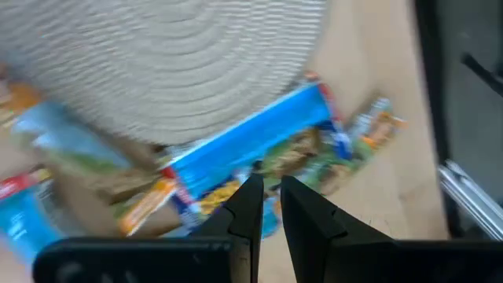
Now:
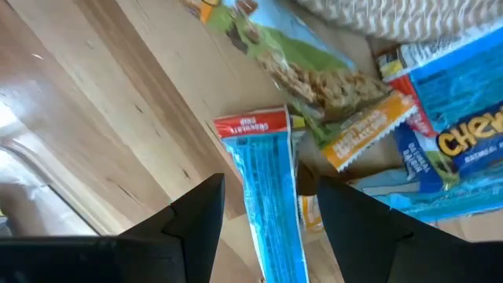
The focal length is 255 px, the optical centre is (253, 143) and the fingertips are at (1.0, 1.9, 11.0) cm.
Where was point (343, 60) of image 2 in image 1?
[119, 161]
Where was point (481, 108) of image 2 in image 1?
[218, 181]
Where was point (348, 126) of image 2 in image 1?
[135, 202]
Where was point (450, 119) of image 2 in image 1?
[198, 192]
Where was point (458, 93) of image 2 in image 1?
[202, 175]
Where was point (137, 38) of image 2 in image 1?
out of view
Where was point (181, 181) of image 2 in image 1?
out of view
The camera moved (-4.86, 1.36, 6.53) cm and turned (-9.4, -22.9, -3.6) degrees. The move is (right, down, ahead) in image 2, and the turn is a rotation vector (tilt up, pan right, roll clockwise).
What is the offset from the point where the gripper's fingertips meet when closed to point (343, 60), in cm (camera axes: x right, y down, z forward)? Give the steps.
In image 1: (119, 161)
Lens distortion: small
Without the rotation = (119, 161) rotated by (9.4, 22.9, 3.6) degrees = (232, 114)
Shift in x = 232 - 343 = -111 px
Pixels from centre = 232 - 253 = -21 px
Depth = (focal length * move right - pixels from centre * move ahead) / shift = (255 * (-4.86) - (-21) * 6.53) / (-111) = (-1239.3 - (-137.13)) / (-111) = -1102.17 / (-111) = 9.9 cm
Right of the camera = (x - centre x) * depth / focal length = (343 - 253) * 9.9 / 255 = 3.5 cm
Down from the camera = (y - centre y) * depth / focal length = (60 - 143) * 9.9 / 255 = -3.2 cm
From the fingertips = (right, down, depth) - fingertips = (3.5, -3.2, 9.9) - (1.0, 1.9, 11.0) = (2.5, -5.1, -1.1) cm
Between the fingers? no
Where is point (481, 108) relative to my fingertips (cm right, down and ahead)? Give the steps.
In image 1: (218, 181)
Lens distortion: small
Without the rotation = (218, 181) rotated by (9.4, 22.9, 3.6) degrees = (321, 140)
Shift in x = 321 - 481 = -160 px
Pixels from centre = 321 - 253 = 68 px
Depth = (focal length * move right - pixels from centre * move ahead) / shift = (255 * (-4.86) - 68 * 6.53) / (-160) = (-1239.3 - 444.04) / (-160) = -1683.34 / (-160) = 10.5 cm
Right of the camera = (x - centre x) * depth / focal length = (481 - 253) * 10.5 / 255 = 9.4 cm
Down from the camera = (y - centre y) * depth / focal length = (108 - 143) * 10.5 / 255 = -1.4 cm
From the fingertips = (right, down, depth) - fingertips = (9.4, -1.4, 10.5) - (1.0, 1.9, 11.0) = (8.4, -3.3, -0.5) cm
Between the fingers? no
